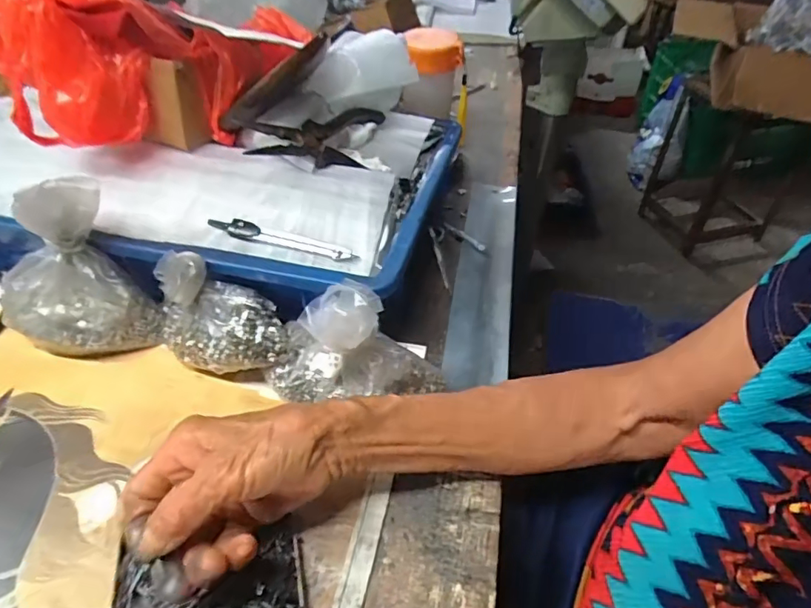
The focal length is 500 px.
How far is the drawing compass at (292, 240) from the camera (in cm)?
38.1
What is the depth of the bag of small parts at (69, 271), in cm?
36.6
